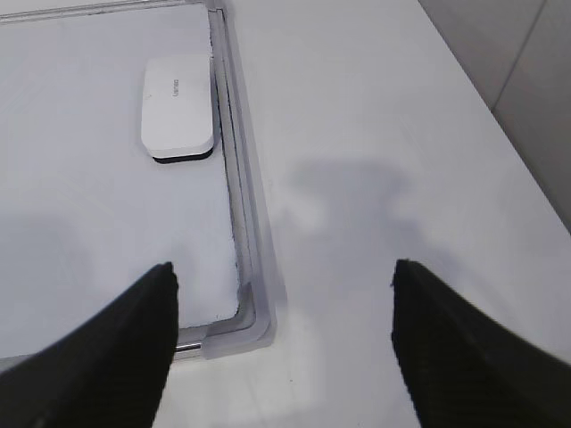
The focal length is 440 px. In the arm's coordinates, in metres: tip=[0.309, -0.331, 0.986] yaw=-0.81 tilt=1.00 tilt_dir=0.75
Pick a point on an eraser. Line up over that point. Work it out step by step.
Eraser: at (177, 107)
Going straight down, the gripper lands at: (272, 401)
Error right in the picture ≈ -0.086 m
Error up in the picture ≈ 0.237 m
Picture right, in the arm's axes = (cos(yaw), sin(yaw)) = (cos(-0.81), sin(-0.81)) = (0.689, -0.724)
Picture up, in the arm's axes = (-sin(yaw), cos(yaw)) = (0.724, 0.689)
Move = error right × picture right + error up × picture up = -0.086 × (0.689, -0.724) + 0.237 × (0.724, 0.689) = (0.112, 0.226) m
Goal = tip + move = (0.309, -0.331) + (0.112, 0.226) = (0.421, -0.105) m
Distance to move = √(0.112² + 0.226²) = 0.252 m
Already lined up (within 0.02 m)? 0.252 ≥ 0.02, so no
